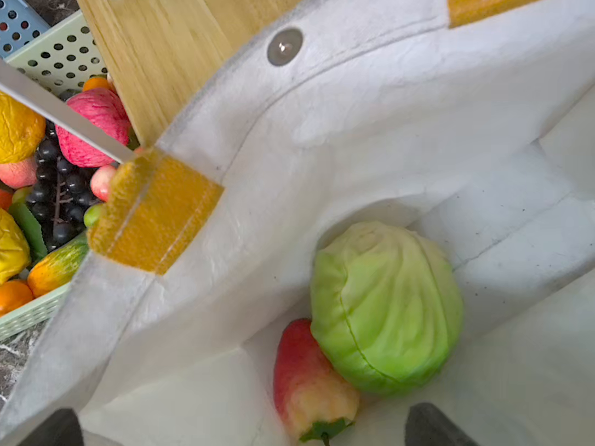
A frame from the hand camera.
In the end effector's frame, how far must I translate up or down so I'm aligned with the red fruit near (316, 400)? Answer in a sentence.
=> Shift 4.7 in down.
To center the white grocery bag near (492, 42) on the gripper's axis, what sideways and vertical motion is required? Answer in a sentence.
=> It's 3.6 in right and 3.2 in up.
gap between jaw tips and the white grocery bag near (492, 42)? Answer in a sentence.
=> The gap is 5.8 in.
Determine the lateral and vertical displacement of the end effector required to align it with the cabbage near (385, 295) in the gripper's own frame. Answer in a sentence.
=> Move the gripper 3.2 in right and 1.6 in down.
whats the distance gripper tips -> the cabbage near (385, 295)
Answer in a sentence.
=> I estimate 5.3 in.
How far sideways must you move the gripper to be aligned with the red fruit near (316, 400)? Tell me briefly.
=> Maybe 1.9 in right.
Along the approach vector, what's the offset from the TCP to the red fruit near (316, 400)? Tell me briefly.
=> Estimated 3.9 in.
